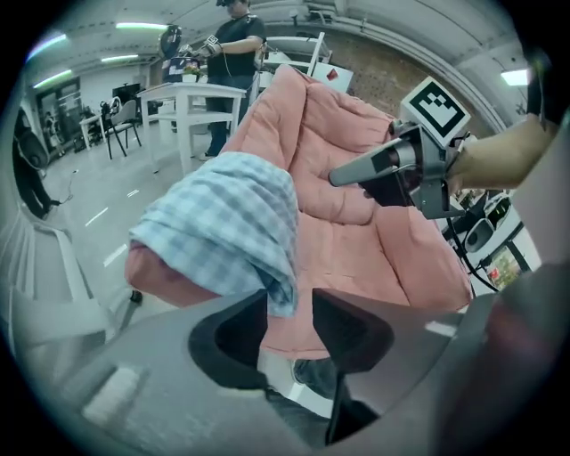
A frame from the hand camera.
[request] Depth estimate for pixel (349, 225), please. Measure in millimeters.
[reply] Around 467 millimeters.
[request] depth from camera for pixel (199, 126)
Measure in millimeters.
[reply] 1820 millimeters, roughly.
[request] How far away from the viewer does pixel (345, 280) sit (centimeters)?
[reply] About 30 centimeters.
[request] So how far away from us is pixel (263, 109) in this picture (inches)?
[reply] 11 inches.
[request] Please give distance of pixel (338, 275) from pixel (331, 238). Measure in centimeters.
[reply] Straight line: 13 centimeters.
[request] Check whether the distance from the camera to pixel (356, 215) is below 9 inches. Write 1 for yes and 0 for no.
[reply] 0
